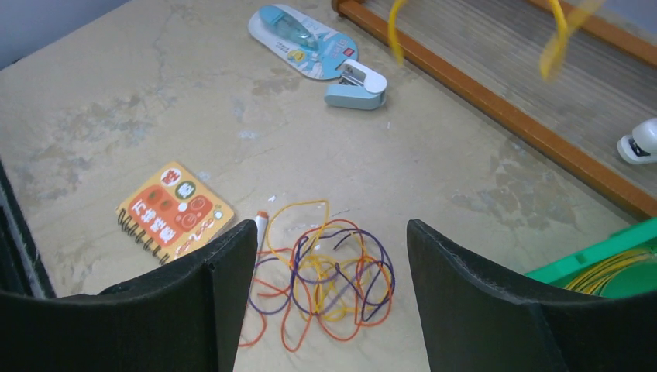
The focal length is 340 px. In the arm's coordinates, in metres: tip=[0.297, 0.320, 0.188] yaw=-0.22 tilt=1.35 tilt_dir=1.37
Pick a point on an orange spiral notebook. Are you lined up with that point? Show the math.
Orange spiral notebook: pixel (174, 215)
Spot straight below the gripper: (348, 292)
Gap right in the image: about -0.175 m
Gap up in the image: about 0.076 m
Image right, in the arm's axes = (cos(yaw), sin(yaw)) = (cos(-0.22), sin(-0.22)) = (0.976, -0.218)
Image up, in the arm's axes = (-sin(yaw), cos(yaw)) = (0.218, 0.976)
Move = gap right * image right + gap up * image up = -0.175 * (0.976, -0.218) + 0.076 * (0.218, 0.976) = (-0.154, 0.112) m
Target = tip + move = (0.297, 0.320) + (-0.154, 0.112) = (0.143, 0.432) m
Distance to move = sqrt((-0.154)^2 + 0.112^2) = 0.190 m
Lined up (within 0.02 m)? 0.190 >= 0.02, so no
